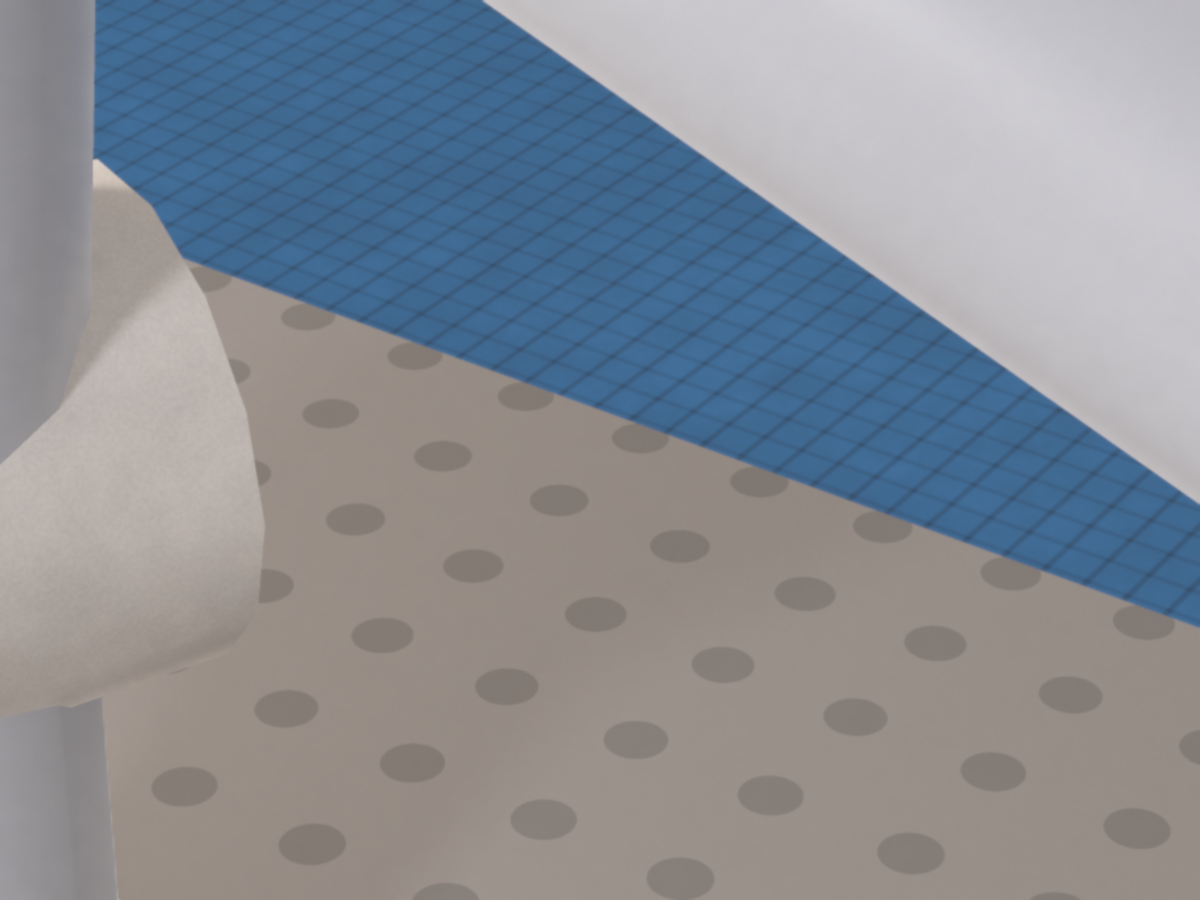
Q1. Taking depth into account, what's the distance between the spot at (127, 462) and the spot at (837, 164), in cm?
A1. 21.0 centimeters

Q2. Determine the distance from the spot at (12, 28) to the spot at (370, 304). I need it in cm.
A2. 192.6 centimeters

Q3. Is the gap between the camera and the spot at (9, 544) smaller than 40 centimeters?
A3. nope

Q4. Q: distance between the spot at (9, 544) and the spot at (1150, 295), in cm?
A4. 25.2 centimeters

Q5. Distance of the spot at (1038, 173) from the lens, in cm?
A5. 49.8 centimeters

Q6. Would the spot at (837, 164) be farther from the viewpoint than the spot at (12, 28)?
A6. nope

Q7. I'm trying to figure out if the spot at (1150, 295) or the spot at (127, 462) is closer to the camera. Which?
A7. the spot at (1150, 295)

